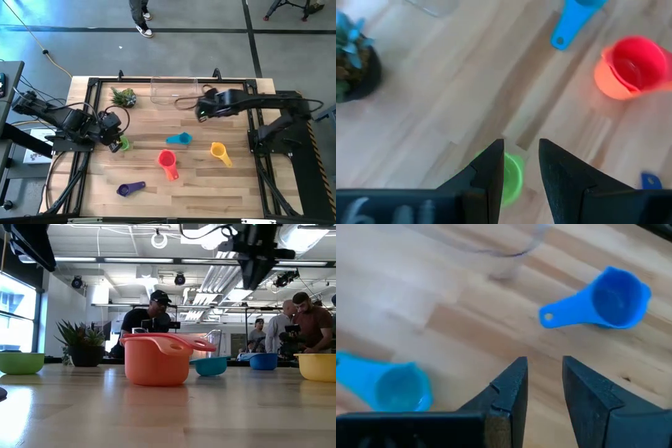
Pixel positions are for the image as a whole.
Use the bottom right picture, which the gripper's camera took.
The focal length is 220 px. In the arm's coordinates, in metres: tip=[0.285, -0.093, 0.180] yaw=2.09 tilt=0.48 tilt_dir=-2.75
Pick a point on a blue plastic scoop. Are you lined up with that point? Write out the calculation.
Blue plastic scoop: pixel (607, 304)
Where the gripper would land: (525, 357)
Offset right in the picture ≈ 0.119 m
Offset up in the picture ≈ 0.078 m
Picture right, in the arm's axes = (cos(yaw), sin(yaw)) = (cos(2.09), sin(2.09)) = (-0.496, 0.868)
Picture up, in the arm's axes = (-sin(yaw), cos(yaw)) = (-0.868, -0.496)
Move = offset right × picture right + offset up × picture up = 0.119 × (-0.496, 0.868) + 0.078 × (-0.868, -0.496) = (-0.127, 0.065) m
Target = tip + move = (0.285, -0.093) + (-0.127, 0.065) = (0.158, -0.028) m
Distance to move = √((-0.127)² + 0.065²) = 0.143 m
Lined up (within 0.02 m)? 0.143 ≥ 0.02, so no
